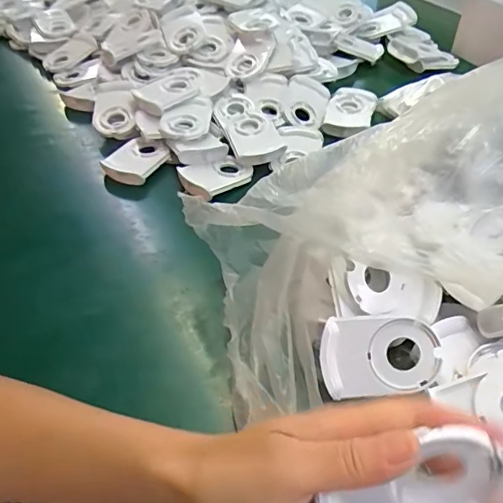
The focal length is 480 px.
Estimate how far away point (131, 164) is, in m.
0.526
